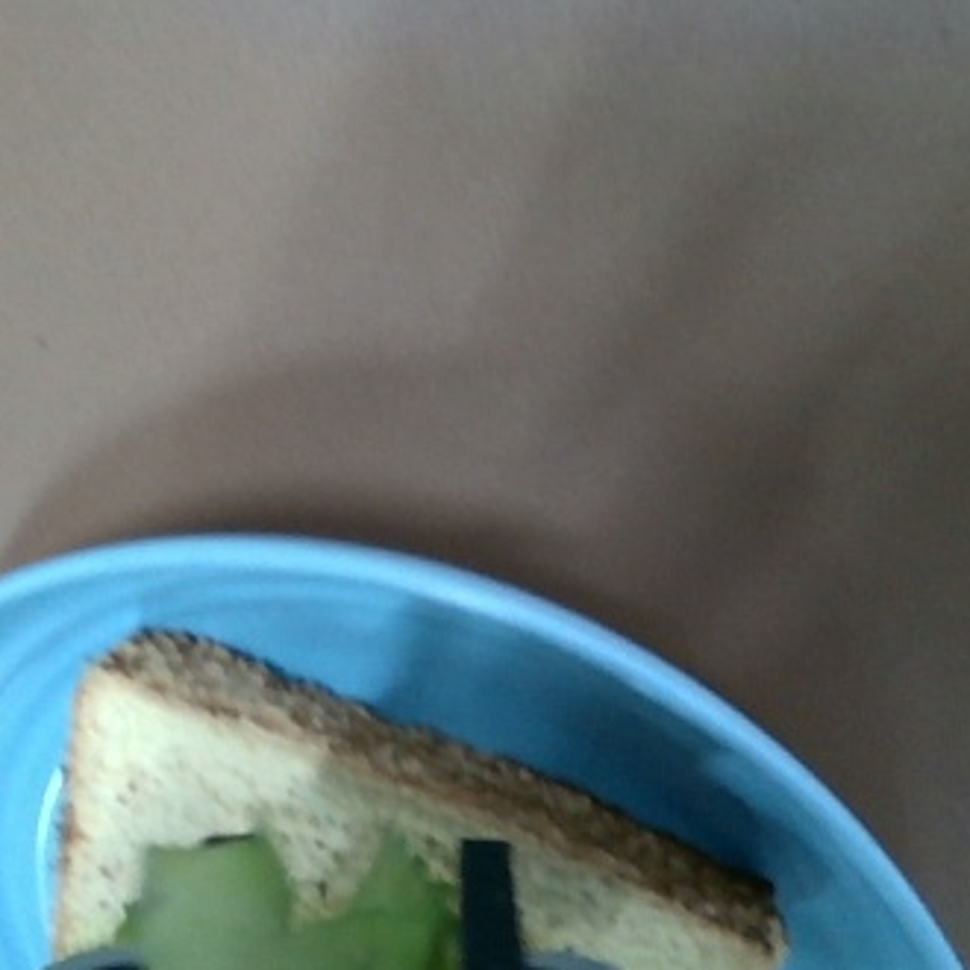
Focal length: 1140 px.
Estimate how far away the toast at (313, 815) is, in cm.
17.5
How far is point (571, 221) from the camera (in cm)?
14.7
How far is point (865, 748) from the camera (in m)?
0.164
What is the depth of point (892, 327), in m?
0.140
